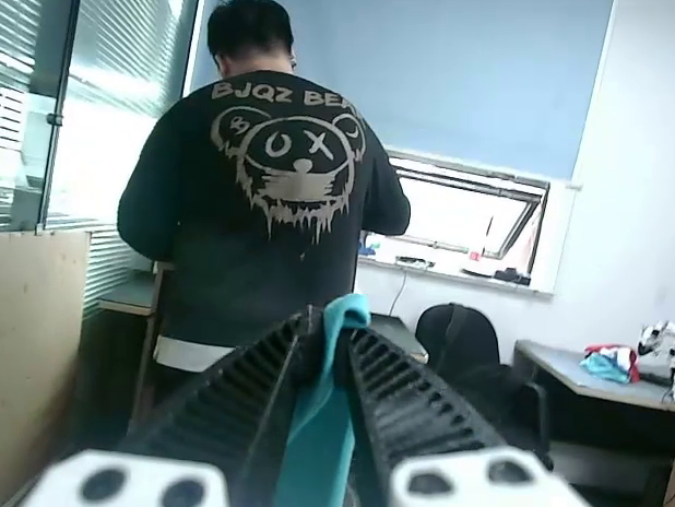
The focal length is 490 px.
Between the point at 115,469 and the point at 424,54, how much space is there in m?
2.282

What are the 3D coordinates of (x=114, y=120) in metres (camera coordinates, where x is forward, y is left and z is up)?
(1.616, 0.720, 0.428)

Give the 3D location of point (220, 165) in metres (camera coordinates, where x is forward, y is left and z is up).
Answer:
(0.880, 0.208, 0.156)

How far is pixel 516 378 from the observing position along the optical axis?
2.121 meters

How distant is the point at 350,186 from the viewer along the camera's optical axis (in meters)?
0.903

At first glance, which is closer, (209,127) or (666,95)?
(209,127)

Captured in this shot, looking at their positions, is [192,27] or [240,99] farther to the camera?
[192,27]

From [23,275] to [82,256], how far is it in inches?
10.97

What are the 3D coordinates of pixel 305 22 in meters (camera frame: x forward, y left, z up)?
(2.116, 0.137, 0.989)

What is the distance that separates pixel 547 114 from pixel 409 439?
2.363 meters

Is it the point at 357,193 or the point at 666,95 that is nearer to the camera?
the point at 357,193

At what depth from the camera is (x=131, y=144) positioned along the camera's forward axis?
1.765m

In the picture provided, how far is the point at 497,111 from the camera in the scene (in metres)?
2.161

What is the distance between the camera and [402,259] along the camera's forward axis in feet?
7.463

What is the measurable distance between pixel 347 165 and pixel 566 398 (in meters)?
1.765

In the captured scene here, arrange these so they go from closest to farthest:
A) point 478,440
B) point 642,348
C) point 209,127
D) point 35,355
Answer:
point 478,440 → point 209,127 → point 35,355 → point 642,348

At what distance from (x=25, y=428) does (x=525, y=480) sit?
1727 mm

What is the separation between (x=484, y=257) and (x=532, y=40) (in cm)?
97.0

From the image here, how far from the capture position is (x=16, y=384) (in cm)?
137.5

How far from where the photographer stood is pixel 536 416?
6.497 ft

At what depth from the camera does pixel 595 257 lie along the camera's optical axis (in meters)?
2.263

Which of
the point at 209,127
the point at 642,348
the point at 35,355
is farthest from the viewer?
the point at 642,348

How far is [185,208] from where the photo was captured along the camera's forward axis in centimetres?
91.2
